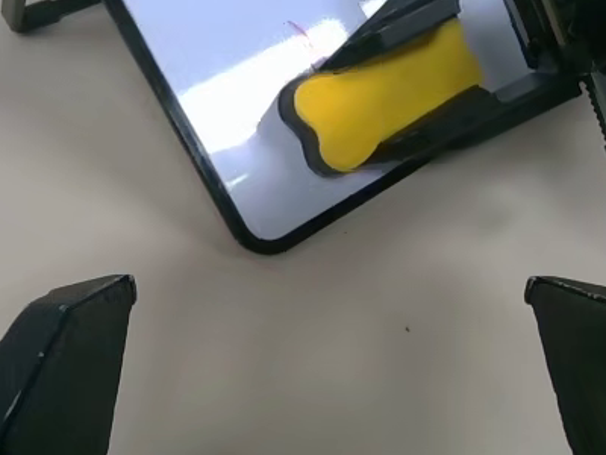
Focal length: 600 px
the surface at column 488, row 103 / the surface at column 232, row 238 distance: 8.6 cm
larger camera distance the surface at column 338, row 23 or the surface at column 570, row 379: the surface at column 338, row 23
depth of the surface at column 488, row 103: 17.5 cm
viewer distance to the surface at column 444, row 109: 17.6 cm
